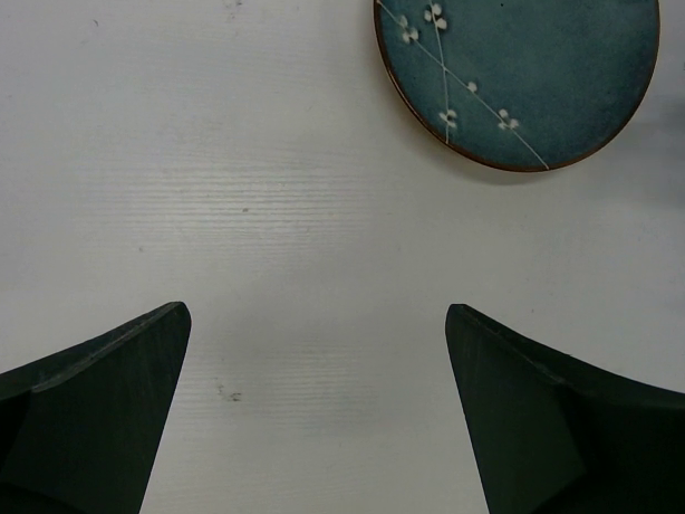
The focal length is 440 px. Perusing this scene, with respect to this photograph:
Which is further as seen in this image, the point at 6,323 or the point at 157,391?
the point at 6,323

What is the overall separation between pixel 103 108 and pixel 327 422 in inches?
10.36

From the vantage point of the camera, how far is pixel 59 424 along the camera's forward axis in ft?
0.259

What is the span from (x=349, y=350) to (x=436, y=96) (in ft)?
0.606

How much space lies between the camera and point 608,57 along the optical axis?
319 mm

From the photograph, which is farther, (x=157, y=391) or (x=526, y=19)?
(x=526, y=19)

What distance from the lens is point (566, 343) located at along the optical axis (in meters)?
0.341

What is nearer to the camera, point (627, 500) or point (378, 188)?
point (627, 500)

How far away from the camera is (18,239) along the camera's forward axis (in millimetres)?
275

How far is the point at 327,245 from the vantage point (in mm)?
309

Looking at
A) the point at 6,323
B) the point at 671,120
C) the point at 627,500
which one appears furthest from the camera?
the point at 671,120

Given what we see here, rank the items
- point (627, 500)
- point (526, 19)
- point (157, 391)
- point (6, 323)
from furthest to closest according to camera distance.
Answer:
point (526, 19) > point (6, 323) > point (157, 391) > point (627, 500)

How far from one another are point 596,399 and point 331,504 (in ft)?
0.958

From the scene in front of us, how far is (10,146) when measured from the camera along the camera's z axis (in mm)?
274

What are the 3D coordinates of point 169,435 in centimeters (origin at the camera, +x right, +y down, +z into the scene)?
(-11.8, 12.1, 29.1)

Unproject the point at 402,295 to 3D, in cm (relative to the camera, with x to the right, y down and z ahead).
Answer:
(4.3, 2.8, 31.9)

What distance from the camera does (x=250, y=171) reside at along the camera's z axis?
0.986 feet

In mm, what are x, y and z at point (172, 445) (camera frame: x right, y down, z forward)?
(-116, 128, 291)

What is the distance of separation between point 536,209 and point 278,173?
197 millimetres

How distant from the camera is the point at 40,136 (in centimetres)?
27.7

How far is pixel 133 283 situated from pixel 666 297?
1.347 feet

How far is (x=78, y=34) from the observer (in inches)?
11.08

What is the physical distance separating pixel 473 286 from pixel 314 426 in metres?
0.155
